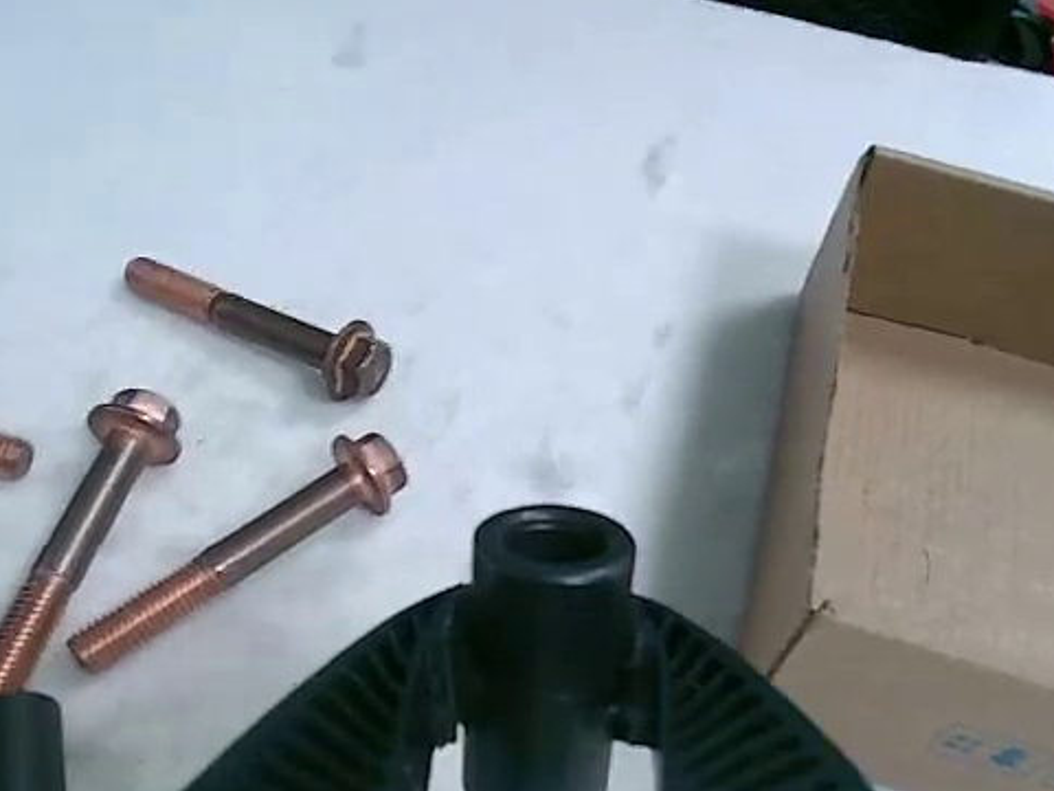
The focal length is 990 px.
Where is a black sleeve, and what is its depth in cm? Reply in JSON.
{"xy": [541, 739], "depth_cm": 12.1}
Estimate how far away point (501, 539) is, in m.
0.123
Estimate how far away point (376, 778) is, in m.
0.096
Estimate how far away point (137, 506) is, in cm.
21.1
